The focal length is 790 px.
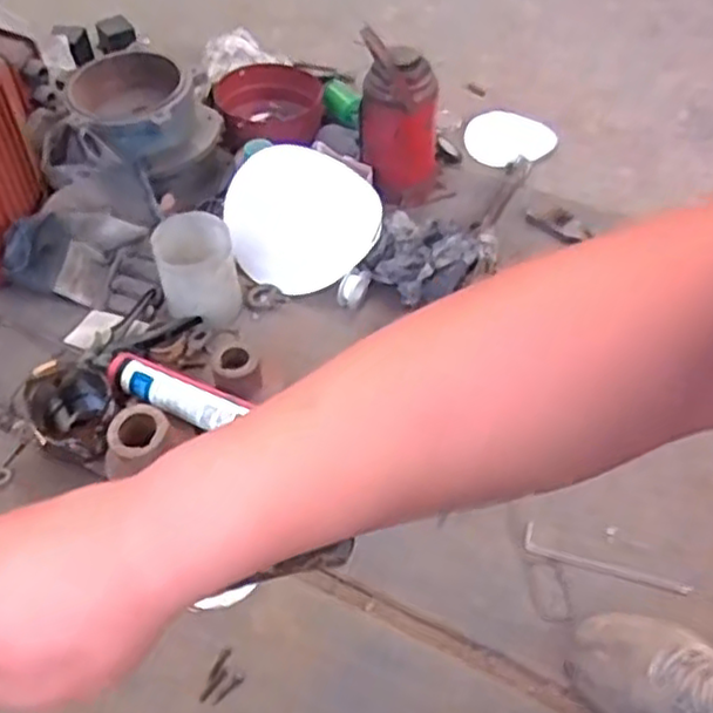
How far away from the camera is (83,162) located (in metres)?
1.244

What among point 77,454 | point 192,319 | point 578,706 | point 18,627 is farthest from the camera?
point 192,319

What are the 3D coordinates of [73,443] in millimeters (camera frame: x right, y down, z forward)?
(-362, 112, 1007)

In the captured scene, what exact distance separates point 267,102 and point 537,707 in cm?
122.6

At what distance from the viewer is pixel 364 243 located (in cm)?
130.8

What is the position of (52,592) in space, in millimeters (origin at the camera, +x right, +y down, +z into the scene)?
(-120, 93, 310)

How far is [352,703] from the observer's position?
83.6cm

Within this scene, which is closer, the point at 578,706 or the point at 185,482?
the point at 185,482

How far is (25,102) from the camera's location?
120.7 cm

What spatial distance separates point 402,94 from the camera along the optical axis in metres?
1.268

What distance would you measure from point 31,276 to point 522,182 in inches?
34.18

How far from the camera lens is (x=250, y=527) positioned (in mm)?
316

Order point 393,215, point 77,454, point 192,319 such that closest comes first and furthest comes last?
point 77,454, point 192,319, point 393,215

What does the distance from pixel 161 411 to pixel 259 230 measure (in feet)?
1.448

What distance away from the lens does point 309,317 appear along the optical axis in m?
1.230

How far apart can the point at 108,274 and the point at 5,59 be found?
0.346 meters

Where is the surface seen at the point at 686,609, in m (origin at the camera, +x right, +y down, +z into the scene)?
(0.370, 0.284, 0.898)

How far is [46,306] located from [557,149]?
1.021m

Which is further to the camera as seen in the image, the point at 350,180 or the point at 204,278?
the point at 350,180

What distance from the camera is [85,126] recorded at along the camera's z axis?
1214 millimetres

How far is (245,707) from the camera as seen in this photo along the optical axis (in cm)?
82.8

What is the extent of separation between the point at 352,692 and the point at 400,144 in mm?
892

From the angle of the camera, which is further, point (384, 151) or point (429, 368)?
point (384, 151)
